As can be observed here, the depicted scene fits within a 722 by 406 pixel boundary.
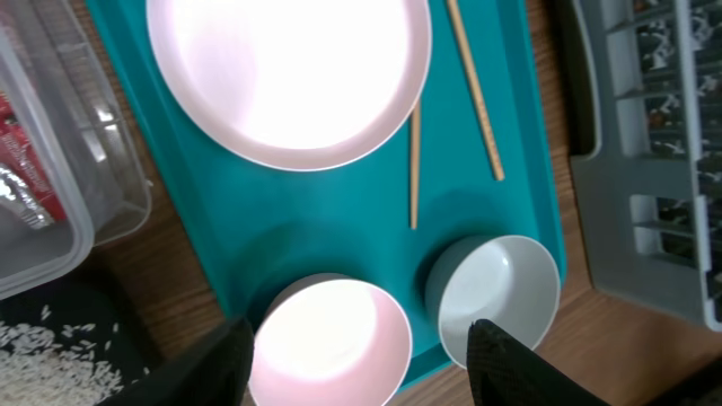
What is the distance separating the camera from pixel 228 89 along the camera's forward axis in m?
0.25

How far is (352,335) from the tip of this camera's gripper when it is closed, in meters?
0.23

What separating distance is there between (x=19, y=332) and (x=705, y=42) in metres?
0.63

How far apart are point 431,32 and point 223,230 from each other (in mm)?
220

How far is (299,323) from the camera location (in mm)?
289

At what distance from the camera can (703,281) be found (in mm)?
294

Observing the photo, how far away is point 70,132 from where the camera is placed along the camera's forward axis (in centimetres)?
21.9

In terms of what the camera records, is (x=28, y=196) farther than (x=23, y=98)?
Yes

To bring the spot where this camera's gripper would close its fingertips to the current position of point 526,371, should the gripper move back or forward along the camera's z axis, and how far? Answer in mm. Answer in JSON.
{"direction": "back", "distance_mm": 30}

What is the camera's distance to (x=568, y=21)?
310 mm

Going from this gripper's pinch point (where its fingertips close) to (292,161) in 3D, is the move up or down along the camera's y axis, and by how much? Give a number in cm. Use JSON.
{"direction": "up", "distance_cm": 6.4}

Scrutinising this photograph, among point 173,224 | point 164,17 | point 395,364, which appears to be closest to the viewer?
point 164,17

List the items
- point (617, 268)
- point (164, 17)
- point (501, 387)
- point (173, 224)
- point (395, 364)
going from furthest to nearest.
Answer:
point (617, 268), point (395, 364), point (173, 224), point (164, 17), point (501, 387)

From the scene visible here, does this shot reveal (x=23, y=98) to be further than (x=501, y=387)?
Yes

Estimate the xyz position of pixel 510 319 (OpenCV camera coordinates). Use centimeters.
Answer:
(13.8, 10.8, 34.1)

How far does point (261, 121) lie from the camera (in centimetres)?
25.7

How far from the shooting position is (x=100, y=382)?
0.842 feet

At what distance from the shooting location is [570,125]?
0.35 meters

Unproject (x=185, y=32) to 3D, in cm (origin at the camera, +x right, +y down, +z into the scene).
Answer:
(-11.3, -11.0, 23.3)

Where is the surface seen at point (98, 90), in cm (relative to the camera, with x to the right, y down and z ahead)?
(-16.3, -7.0, 22.5)

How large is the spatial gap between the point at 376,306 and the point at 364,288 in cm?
2.5

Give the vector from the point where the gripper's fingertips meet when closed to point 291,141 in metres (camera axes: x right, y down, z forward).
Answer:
(-0.050, -0.079, 0.171)

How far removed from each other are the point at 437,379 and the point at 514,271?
5.11 inches

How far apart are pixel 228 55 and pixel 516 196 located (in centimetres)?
27.0

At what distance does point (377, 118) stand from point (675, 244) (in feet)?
0.90

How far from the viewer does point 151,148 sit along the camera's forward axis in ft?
0.76

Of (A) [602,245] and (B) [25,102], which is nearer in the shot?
(B) [25,102]
